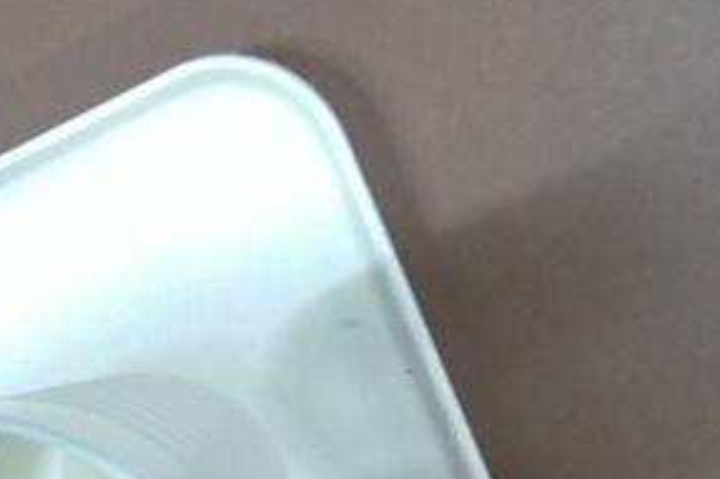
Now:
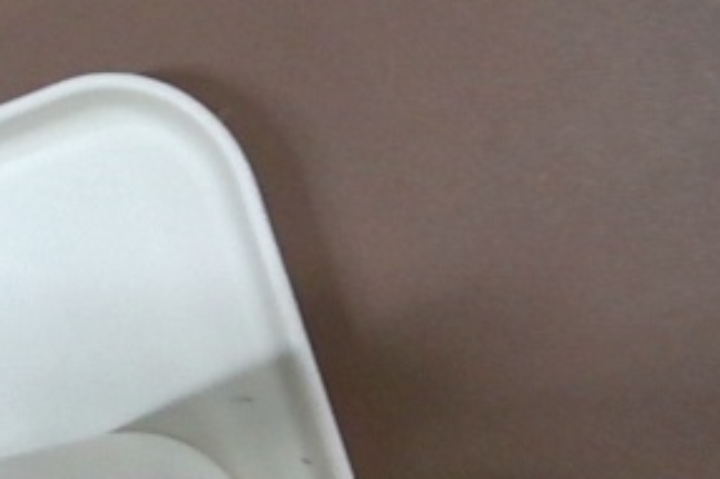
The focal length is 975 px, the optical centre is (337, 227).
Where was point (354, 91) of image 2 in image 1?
[425, 51]
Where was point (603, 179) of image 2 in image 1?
[649, 110]
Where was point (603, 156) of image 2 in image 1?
[648, 90]
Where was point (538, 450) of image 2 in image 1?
[608, 349]
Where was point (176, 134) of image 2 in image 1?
[275, 102]
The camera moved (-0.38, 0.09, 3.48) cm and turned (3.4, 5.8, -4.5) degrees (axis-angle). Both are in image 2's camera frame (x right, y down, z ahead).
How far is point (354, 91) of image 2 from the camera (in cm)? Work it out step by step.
Match in image 1: (425, 51)
Lens distortion: small
Corrected for the turn = (425, 51) rotated by (-3.4, -5.8, 4.5) degrees = (337, 114)
Disparity in y = 114 − 91 = 23 px
Pixels from centre = 114 − 227 = -113 px
Depth = (focal length × move down − pixels from centre × move ahead) / disparity = (975 × 0.09 − (-113) × 3.48) / 23 = (87.75 − (-393.24)) / 23 = 480.99 / 23 = 20.9 cm
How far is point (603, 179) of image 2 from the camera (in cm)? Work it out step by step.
Match in image 1: (649, 110)
Lens distortion: small
Corrected for the turn = (649, 110) rotated by (-3.4, -5.8, 4.5) degrees = (548, 191)
Disparity in x = 548 − 603 = -55 px
Pixels from centre = 548 − 337 = 211 px
Depth = (focal length × move right − pixels from centre × move ahead) / disparity = (975 × (-0.38) − 211 × 3.48) / (-55) = (-370.5 − 734.28) / (-55) = -1104.78 / (-55) = 20.1 cm
